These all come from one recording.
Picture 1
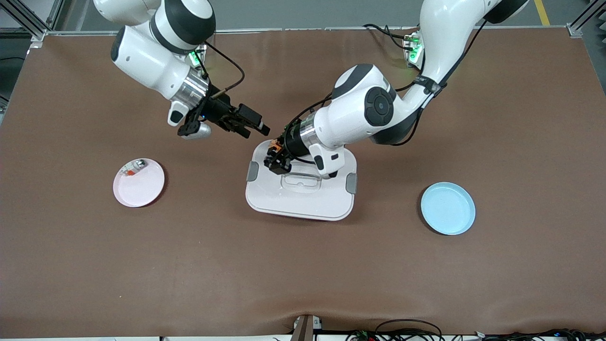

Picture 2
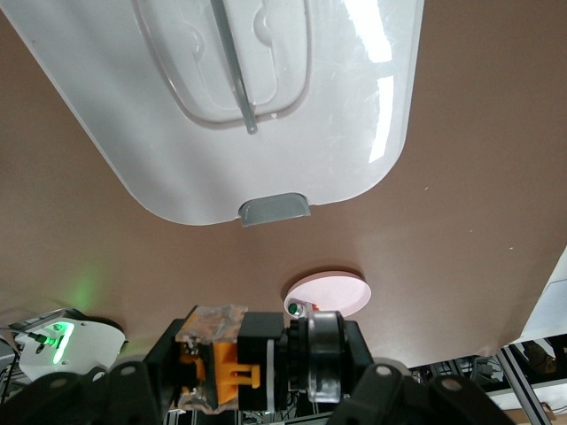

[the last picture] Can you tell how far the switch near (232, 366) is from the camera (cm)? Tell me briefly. Close to 12.3 cm.
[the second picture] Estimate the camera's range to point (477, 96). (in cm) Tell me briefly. Estimated at 42.1 cm.
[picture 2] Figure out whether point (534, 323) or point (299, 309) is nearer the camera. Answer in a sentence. The nearer one is point (299, 309).
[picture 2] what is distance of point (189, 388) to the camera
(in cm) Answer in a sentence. The depth is 12.5 cm.
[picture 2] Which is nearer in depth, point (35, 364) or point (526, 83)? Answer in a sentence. Point (526, 83) is in front.
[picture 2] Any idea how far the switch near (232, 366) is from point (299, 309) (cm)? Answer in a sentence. I get 61.5 cm.
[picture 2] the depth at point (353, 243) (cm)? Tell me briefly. Close to 60.7 cm.
